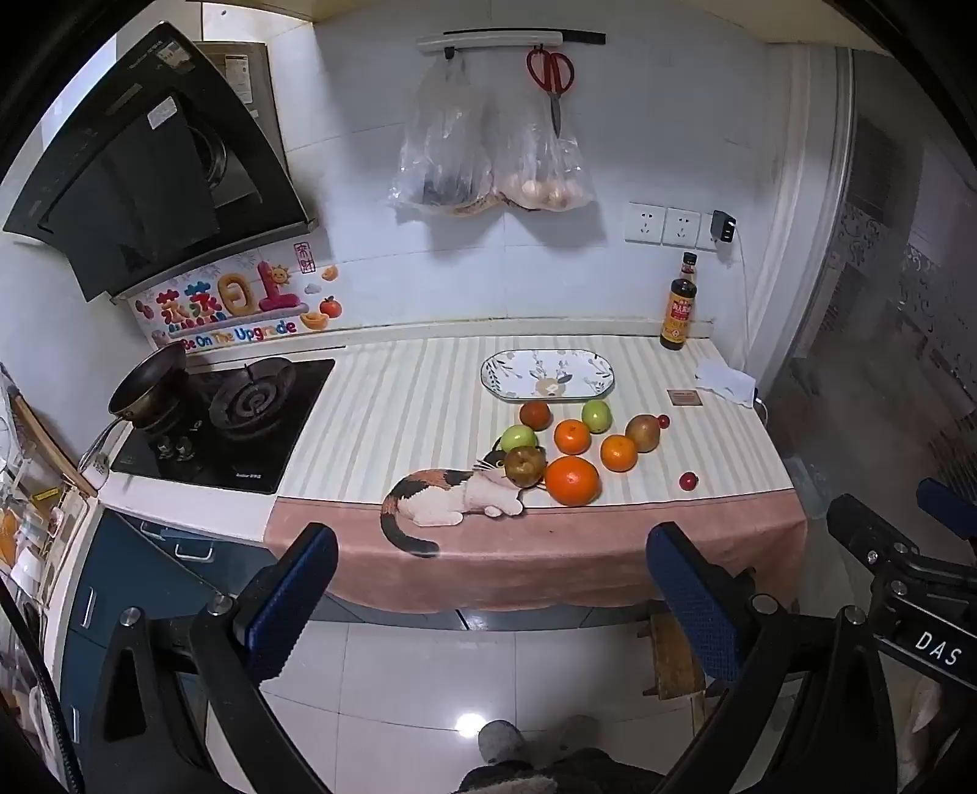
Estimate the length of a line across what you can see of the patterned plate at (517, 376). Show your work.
True size ≈ 27.5 cm
Edges: (480, 375), (613, 375)
Size in pixels = 613 − 480 = 133 px
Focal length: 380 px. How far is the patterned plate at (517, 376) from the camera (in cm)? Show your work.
Depth = focal length × true size / size in pixels = 380 × 27.5 / 133 = 78.6 cm
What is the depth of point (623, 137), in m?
0.545
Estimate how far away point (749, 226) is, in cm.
64.1
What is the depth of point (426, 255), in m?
0.758
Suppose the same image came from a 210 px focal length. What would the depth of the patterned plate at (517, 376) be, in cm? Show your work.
Depth = focal length × true size / size in pixels = 210 × 27.5 / 133 = 43.4 cm
